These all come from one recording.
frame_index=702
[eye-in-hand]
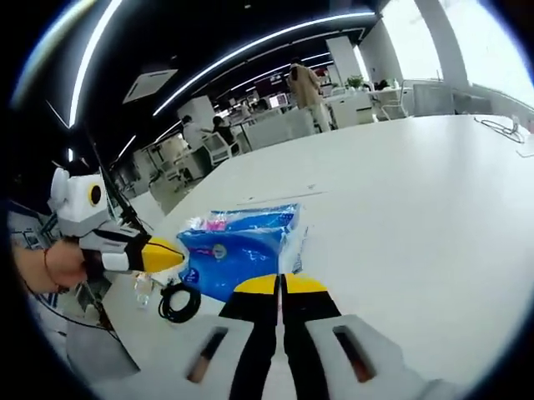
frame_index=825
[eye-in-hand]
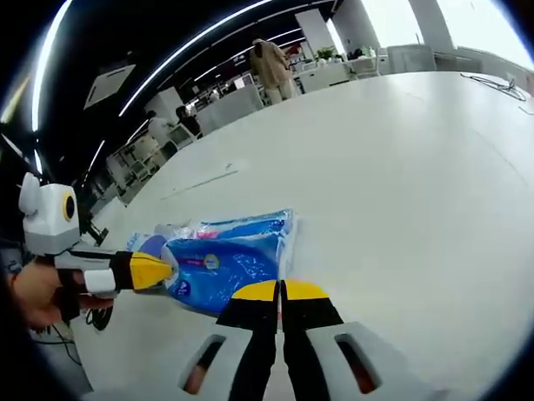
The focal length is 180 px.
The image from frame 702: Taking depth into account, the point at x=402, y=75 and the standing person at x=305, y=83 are 9.0 feet apart.
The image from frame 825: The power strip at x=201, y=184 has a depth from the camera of 1.3 feet.
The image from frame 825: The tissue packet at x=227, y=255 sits 0.5 feet from the camera.
